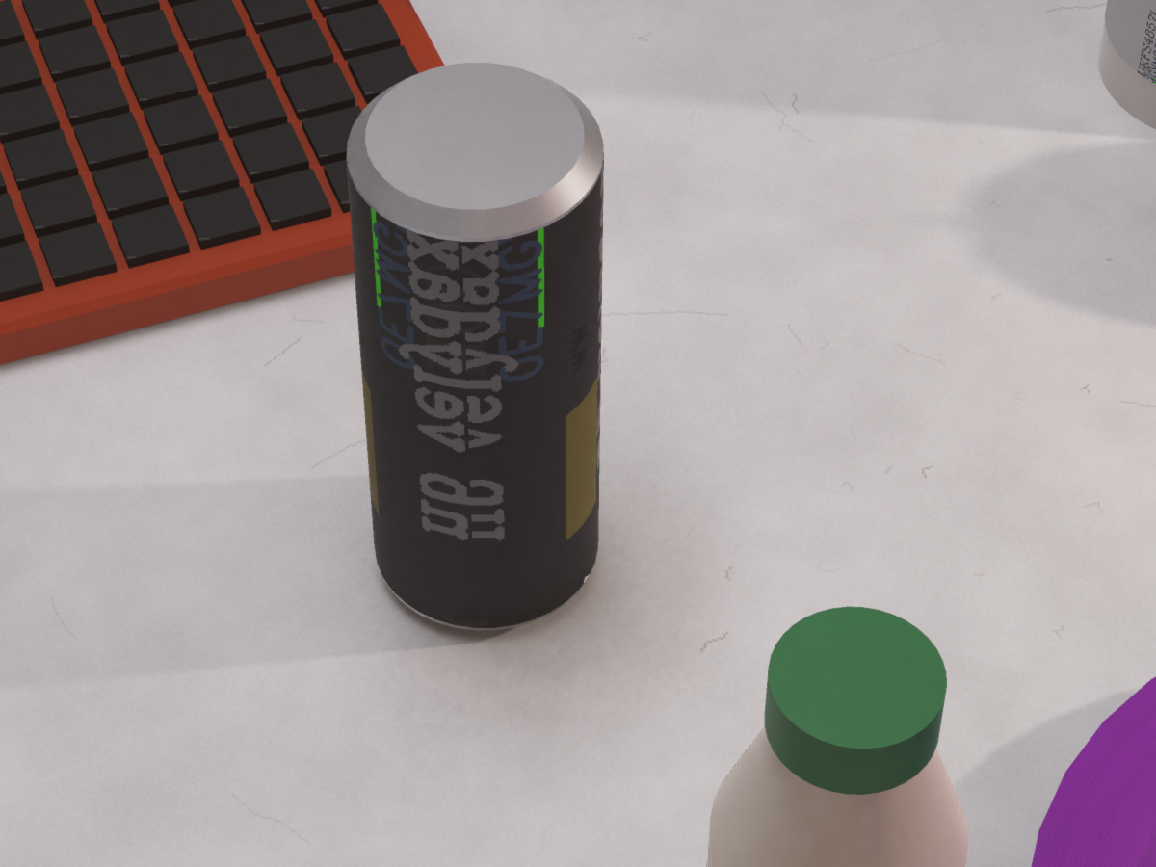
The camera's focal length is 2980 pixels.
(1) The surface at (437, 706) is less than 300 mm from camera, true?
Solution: No.
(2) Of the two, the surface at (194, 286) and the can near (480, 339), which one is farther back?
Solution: The surface at (194, 286).
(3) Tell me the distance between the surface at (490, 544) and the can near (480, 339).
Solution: Approx. 66 mm.
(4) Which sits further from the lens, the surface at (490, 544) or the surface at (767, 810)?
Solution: The surface at (490, 544).
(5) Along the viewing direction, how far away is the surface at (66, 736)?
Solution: Approx. 674 mm.
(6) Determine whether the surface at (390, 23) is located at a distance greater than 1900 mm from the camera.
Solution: No.
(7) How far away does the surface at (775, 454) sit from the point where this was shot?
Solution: Approx. 732 mm.
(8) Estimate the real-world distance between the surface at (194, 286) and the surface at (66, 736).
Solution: Approx. 134 mm.
